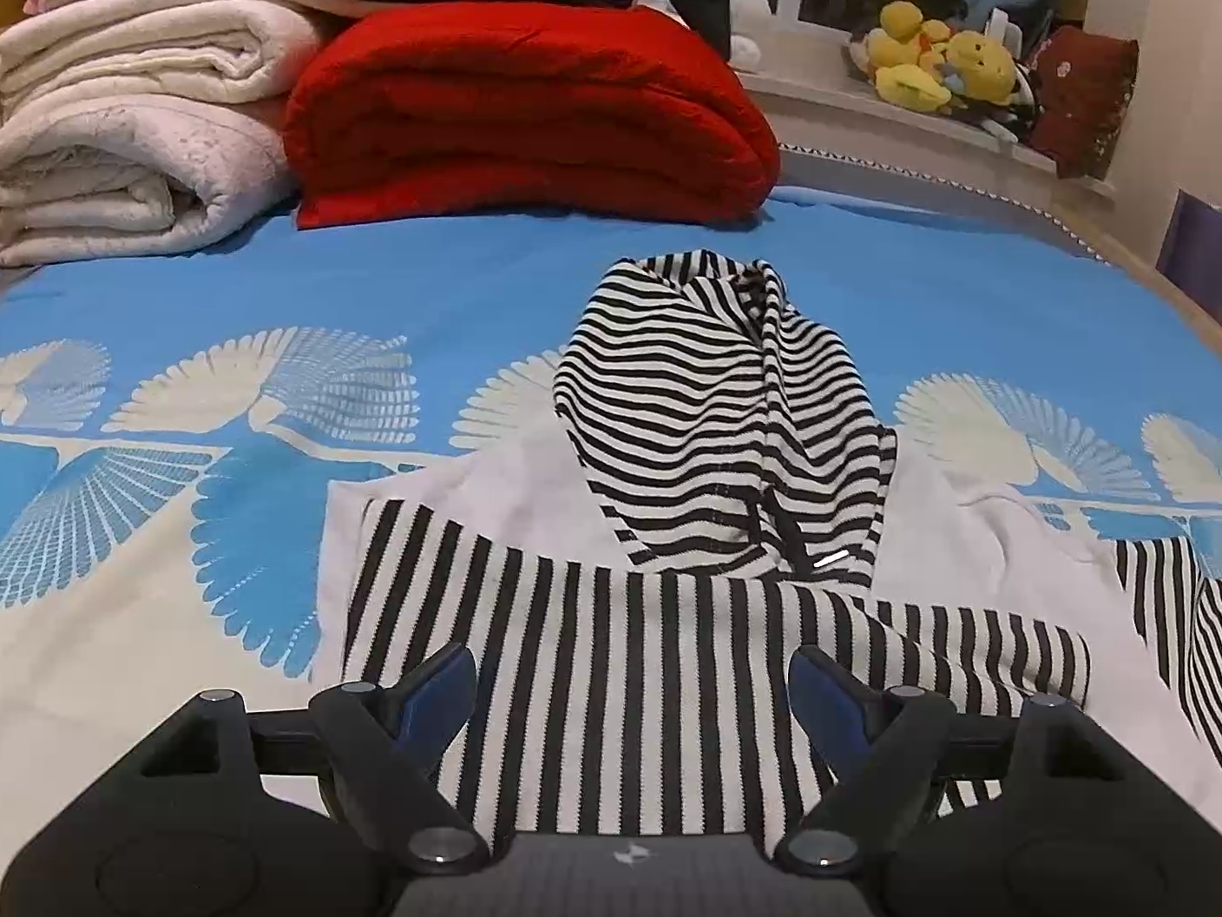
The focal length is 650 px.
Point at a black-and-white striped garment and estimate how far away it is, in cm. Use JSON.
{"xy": [729, 435], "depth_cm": 37.4}
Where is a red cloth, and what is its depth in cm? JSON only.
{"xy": [449, 106], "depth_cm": 56.5}
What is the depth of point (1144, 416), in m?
0.523
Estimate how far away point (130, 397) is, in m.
0.395
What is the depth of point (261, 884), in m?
0.047
